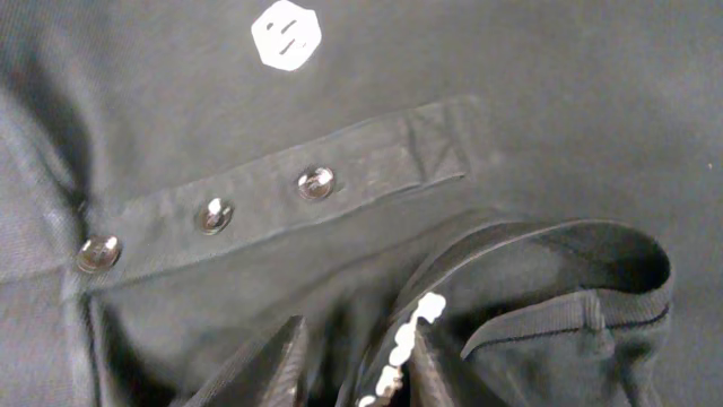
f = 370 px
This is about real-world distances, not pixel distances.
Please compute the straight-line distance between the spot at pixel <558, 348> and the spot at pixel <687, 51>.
~0.115 metres

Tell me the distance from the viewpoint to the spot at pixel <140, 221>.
~0.125 metres

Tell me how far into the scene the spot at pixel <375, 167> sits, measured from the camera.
~0.127 metres

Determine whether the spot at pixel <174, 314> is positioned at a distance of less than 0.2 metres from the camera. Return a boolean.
true

